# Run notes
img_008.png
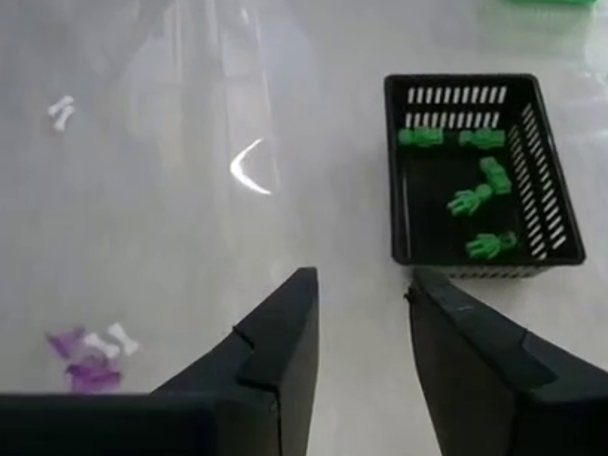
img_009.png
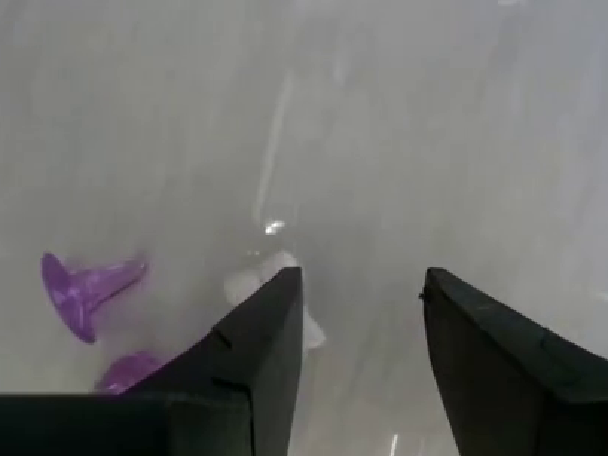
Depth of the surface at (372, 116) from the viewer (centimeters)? Approx. 13.0 cm.
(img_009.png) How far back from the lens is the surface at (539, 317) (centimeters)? Approx. 12.5 cm.
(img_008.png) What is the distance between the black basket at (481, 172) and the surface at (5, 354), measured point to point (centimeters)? Approx. 35.7 cm.
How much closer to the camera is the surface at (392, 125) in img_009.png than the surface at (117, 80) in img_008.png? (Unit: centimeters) 32.1 cm.
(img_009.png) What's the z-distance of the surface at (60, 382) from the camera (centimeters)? Approx. 12.4 cm.
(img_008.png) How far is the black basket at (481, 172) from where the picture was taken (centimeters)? Approx. 36.4 cm.
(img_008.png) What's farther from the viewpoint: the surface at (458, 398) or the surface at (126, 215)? The surface at (126, 215).
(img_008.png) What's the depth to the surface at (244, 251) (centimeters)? Approx. 35.3 cm.
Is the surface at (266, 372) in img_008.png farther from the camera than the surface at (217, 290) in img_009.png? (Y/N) N.
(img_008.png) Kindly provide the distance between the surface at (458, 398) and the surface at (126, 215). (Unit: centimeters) Approx. 33.9 cm.
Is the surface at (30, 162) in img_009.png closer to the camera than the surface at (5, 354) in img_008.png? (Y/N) Y.
